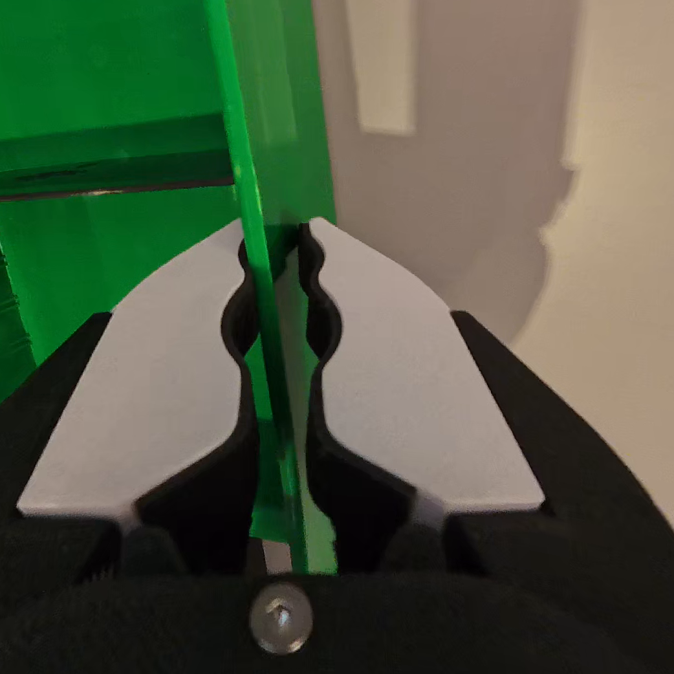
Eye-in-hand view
Between point [471, 389] and point [561, 273], what's closest to the camera?
Answer:
point [471, 389]
Has point [413, 341] got more than 16 cm of space between it and the camera? Write 1 for yes and 0 for no.
Answer:
0
From this vantage point, how far off is point [528, 56], in centimetres? Just the number.
Answer:
15.9
how far away is point [631, 297] from the camera in this shot
In centimetres, please. Just the number.
Answer:
18.7
What is the distance between the camera and point [37, 102], in centimetres? Just the number.
Answer:
20.3
is point [510, 449] closer than 5 cm to the camera
Write 1 for yes and 0 for no.
Answer:
0
How far is point [528, 56] from point [561, 273], in centimetres? Just the number.
Answer:
7.4
